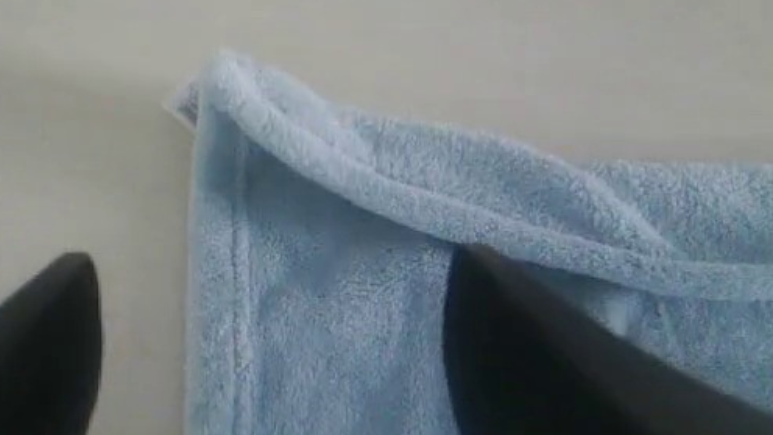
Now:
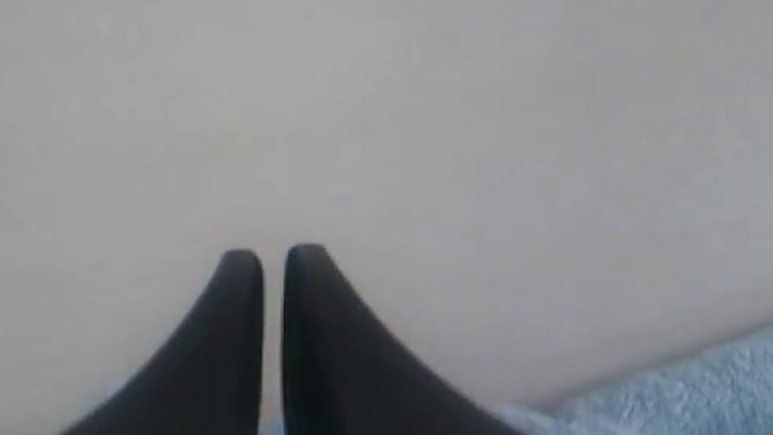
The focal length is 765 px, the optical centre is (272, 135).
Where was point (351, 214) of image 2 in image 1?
[425, 12]
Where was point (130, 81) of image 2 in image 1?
out of view
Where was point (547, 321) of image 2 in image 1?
[552, 118]
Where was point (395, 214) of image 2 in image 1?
[457, 21]
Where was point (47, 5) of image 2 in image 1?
out of view
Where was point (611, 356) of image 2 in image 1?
[595, 153]
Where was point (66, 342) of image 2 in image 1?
[207, 29]
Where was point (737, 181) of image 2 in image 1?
[726, 75]
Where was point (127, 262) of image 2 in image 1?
out of view
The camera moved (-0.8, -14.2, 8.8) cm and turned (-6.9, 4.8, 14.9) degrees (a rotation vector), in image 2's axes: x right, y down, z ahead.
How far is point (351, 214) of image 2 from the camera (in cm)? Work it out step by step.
In image 1: (425, 12)
Lens distortion: small
Without the rotation = (425, 12) rotated by (6.9, -4.8, -14.9) degrees = (314, -110)
Shift in y = -110 - 214 = -324 px
Pixels from centre = -110 - 135 = -245 px
Depth = (focal length · move down - pixels from centre · move ahead) / shift = (765 · (-14.2) - (-245) · 8.8) / (-324) = (-10863 - (-2156)) / (-324) = -8707 / (-324) = 26.9 cm
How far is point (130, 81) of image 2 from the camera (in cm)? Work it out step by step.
In image 1: out of view, so can't triangulate
Estimated depth ≈ 27.6 cm
